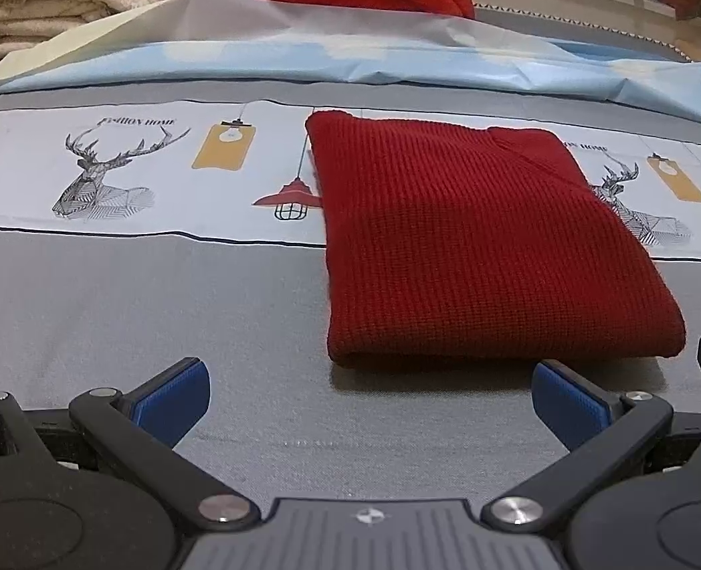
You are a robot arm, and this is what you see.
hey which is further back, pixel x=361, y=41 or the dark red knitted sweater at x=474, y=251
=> Pixel x=361, y=41.
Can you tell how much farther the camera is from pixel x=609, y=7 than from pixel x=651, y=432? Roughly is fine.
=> 113 cm.
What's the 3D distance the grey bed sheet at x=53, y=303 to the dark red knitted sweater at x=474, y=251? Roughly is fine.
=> 35 cm.
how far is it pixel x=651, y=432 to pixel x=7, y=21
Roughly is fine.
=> 130 cm.
